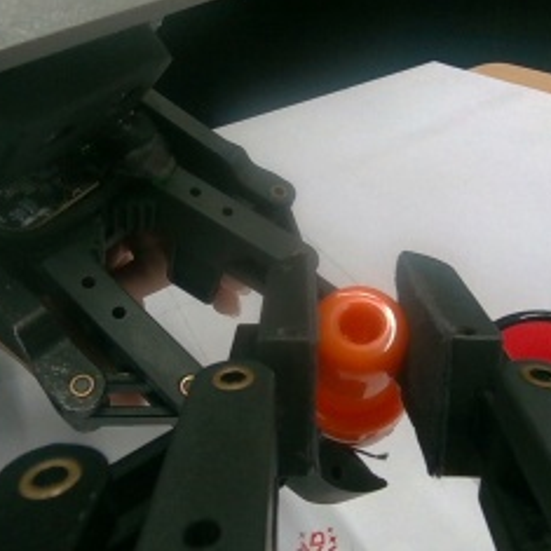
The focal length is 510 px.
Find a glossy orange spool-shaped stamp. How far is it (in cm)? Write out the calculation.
Pixel: (362, 317)
Edges: (360, 444), (364, 287)
Apparent size = √((364 - 360)² + (444 - 287)²) = 157 px
True size ≈ 3.0 cm
Distance = focal length × true size / apparent size = 510 × 3.0 / 157 = 9.7 cm
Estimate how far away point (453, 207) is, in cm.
33.6
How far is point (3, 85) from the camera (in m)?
0.090
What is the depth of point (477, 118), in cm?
44.3
